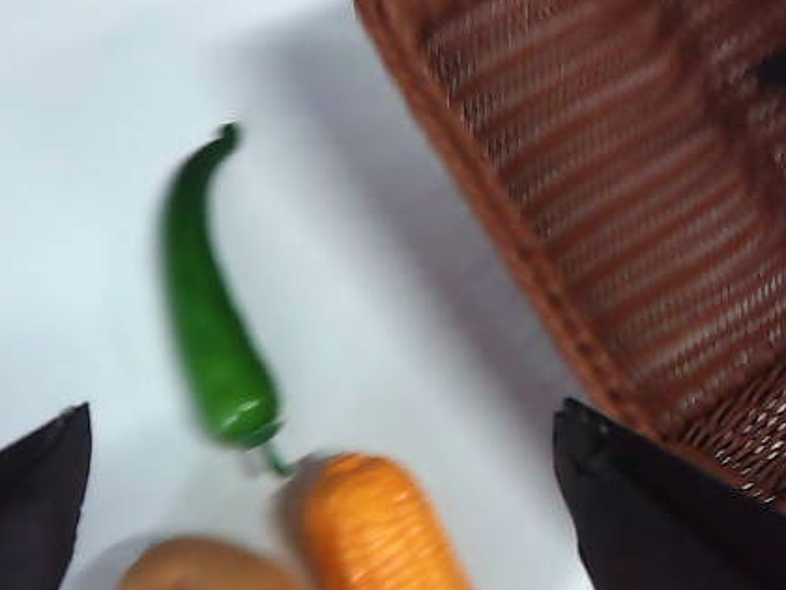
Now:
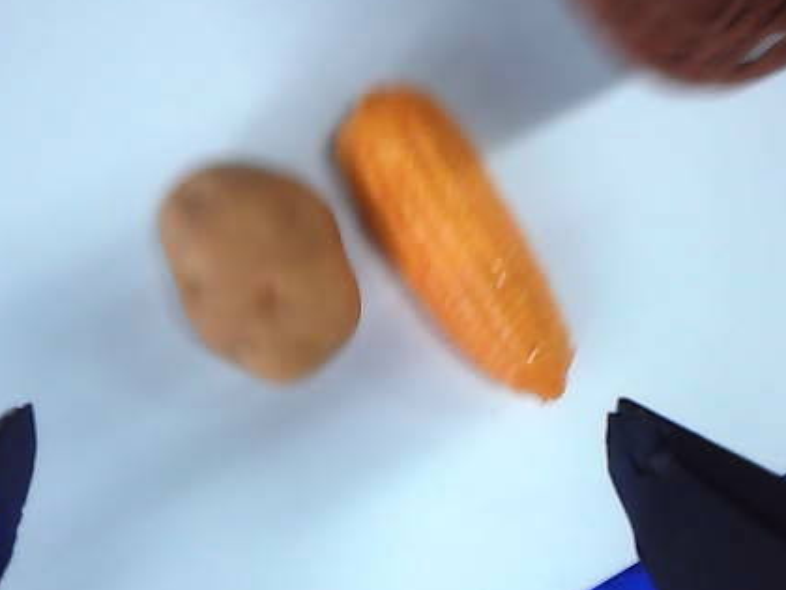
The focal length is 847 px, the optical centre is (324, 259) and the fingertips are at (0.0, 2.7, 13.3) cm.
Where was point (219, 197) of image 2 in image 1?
[206, 587]
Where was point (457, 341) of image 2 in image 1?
out of view
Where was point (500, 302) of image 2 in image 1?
out of view
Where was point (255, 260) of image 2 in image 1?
out of view
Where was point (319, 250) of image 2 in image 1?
out of view
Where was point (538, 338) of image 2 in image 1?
out of view
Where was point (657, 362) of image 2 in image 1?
out of view
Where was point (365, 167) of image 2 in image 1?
[345, 552]
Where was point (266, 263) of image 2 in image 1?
out of view
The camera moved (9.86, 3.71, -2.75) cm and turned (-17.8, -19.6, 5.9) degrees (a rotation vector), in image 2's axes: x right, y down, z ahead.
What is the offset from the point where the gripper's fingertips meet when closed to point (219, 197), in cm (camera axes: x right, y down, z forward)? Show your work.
Match in image 1: (206, 587)
Lens distortion: small
With the camera's turn undone = (206, 587) rotated by (17.8, 19.6, -5.9) degrees = (519, 305)
Shift in x = 519 − 219 = 300 px
Pixels from centre = 519 − 324 = 195 px
Depth = (focal length × move right − pixels from centre × move ahead) ÷ shift = (847 × 9.86 − 195 × (-2.75)) ÷ 300 = (8351.42 − (-536.25)) ÷ 300 = 8887.67 ÷ 300 = 29.6 cm
Right of the camera = (x − centre x) × depth ÷ focal length = (219 − 324) × 29.6 ÷ 847 = -3.7 cm
Down from the camera = (y − centre y) × depth ÷ focal length = (197 − 259) × 29.6 ÷ 847 = -2.2 cm
Offset = (right, down, depth) − fingertips = (-3.7, -2.2, 29.6) − (0.0, 2.7, 13.3) = (-3.7, -4.9, 16.3) cm
Would the fingertips close on that exact spot? no
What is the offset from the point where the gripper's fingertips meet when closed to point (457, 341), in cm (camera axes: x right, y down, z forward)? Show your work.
Match in image 1: out of view, so can't triangulate
Estimated depth ≈ 31.6 cm
Right of the camera = (x − centre x) × depth ÷ focal length = (457 − 324) × 31.6 ÷ 847 = 5.0 cm
Down from the camera = (y − centre y) × depth ÷ focal length = (341 − 259) × 31.6 ÷ 847 = 3.1 cm
Offset = (right, down, depth) − fingertips = (5.0, 3.1, 31.6) − (0.0, 2.7, 13.3) = (5.0, 0.4, 18.3) cm
Would the fingertips close on that exact spot? no
